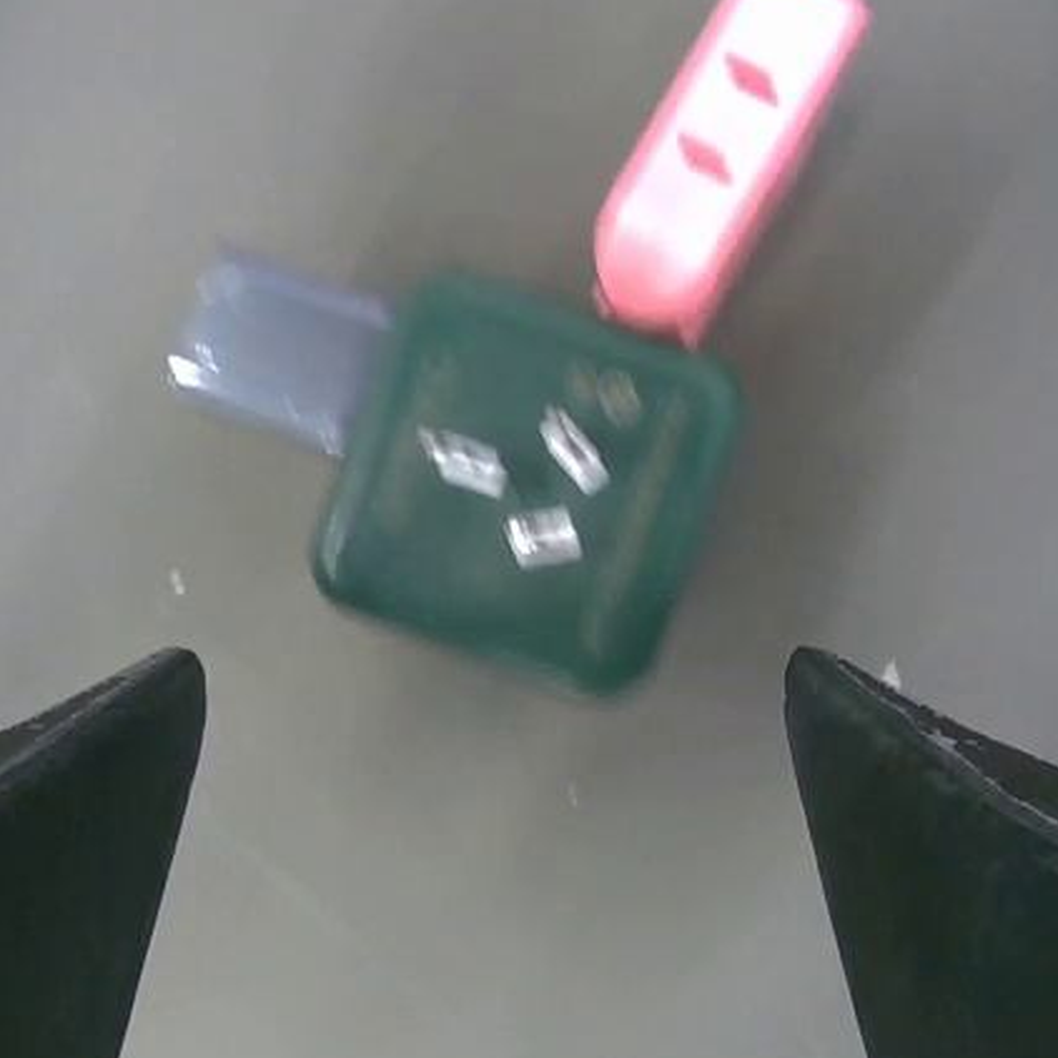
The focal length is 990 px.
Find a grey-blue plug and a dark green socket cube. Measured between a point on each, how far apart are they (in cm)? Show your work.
Grey-blue plug: pixel (267, 347), depth ≈ 16.0 cm
Dark green socket cube: pixel (517, 522), depth ≈ 14.7 cm
Gap across the image ≈ 5.0 cm
Depth gap = 16.0 − 14.7 = 1.3 cm
Distance = √(gap across the image² + depth gap²) = √(5.0² + 1.3²) = 5.2 cm
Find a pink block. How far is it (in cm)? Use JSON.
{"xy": [730, 134], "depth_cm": 13.5}
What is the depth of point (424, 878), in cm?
21.8
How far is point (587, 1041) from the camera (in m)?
0.214
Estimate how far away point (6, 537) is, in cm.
22.9
